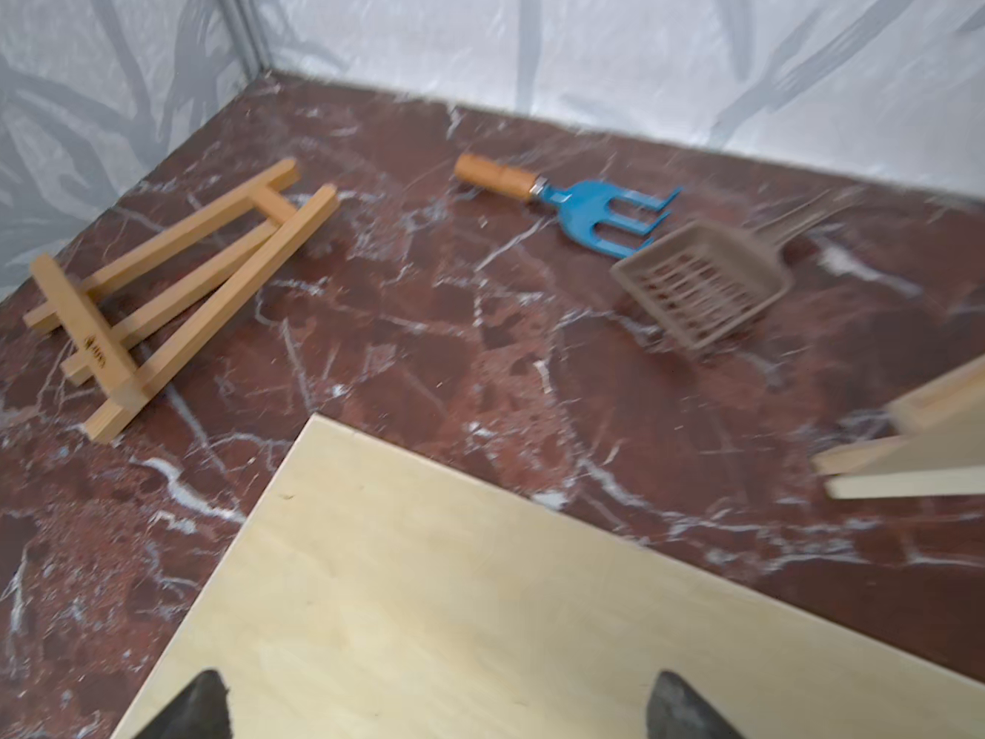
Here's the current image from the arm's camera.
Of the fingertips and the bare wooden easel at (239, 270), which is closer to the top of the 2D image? the bare wooden easel at (239, 270)
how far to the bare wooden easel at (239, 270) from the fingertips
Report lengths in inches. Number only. 15.7
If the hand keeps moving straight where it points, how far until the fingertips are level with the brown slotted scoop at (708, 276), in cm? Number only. 32.5
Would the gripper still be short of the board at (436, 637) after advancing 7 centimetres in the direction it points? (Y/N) Y
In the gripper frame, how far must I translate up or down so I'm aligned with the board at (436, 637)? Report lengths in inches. 5.7 down
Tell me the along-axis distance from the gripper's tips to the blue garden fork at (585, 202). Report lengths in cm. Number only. 40.6
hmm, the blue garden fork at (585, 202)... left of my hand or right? right
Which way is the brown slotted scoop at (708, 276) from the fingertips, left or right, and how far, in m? 0.209 to the right
